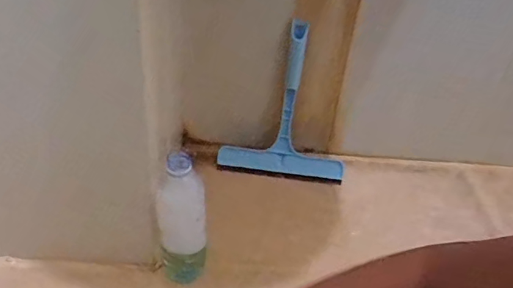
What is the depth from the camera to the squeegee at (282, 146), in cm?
89.9
